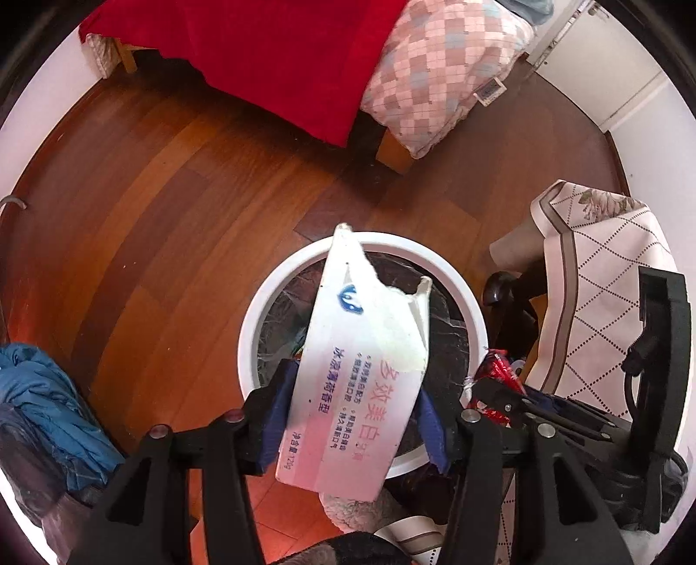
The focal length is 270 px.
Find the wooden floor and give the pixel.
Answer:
(174,196)

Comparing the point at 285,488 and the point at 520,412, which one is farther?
the point at 285,488

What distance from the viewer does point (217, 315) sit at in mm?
480

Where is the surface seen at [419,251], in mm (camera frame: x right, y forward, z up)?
(71, 258, 43)

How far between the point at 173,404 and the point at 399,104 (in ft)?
2.295

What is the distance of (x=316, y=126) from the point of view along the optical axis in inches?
18.78

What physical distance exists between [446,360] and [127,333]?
2.045ft

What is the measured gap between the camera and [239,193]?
0.534 meters

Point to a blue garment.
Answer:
(39, 400)

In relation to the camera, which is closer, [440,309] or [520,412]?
[520,412]

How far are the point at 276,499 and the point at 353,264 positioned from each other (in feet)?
1.842

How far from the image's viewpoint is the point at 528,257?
453 millimetres

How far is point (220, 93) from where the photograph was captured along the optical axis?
585mm

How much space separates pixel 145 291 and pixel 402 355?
594 millimetres

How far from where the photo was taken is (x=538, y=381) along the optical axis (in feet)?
0.890

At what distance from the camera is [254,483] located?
42.1 cm

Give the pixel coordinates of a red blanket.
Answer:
(270,57)

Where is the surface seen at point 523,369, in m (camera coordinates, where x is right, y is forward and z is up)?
(0.256, 0.319, -0.110)

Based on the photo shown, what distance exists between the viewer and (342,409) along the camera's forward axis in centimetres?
8.9
